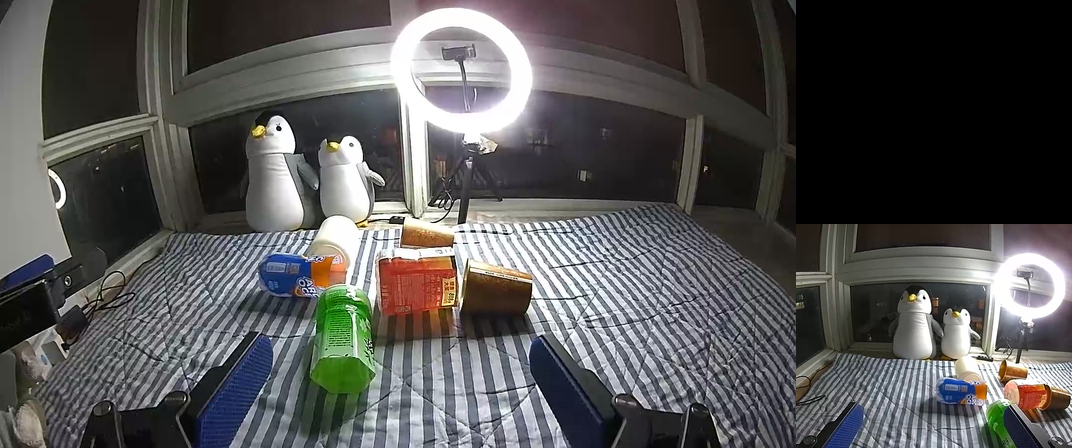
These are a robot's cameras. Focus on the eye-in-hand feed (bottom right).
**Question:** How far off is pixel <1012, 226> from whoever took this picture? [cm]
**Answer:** I'd say 60.5 cm.

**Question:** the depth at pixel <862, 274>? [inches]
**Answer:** It's about 26.8 in away.

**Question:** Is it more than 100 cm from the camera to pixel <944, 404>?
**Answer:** nope

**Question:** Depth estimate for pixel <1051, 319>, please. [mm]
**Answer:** It's roughly 741 mm from the lens.

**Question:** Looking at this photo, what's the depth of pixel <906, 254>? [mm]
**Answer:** I'd estimate 650 mm.

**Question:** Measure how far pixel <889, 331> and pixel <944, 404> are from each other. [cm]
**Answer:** 41.3 cm or so.

